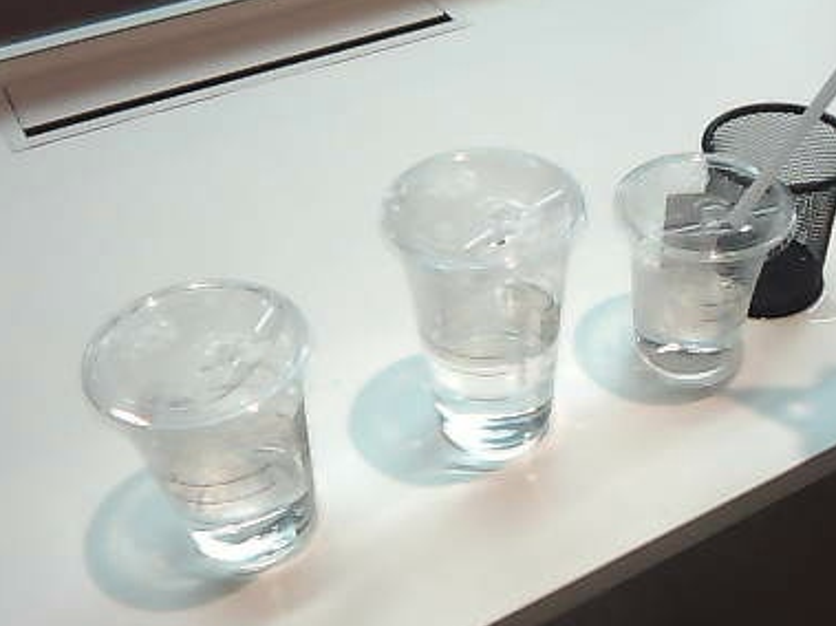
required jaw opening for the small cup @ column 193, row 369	8.4cm
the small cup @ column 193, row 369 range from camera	43.1cm
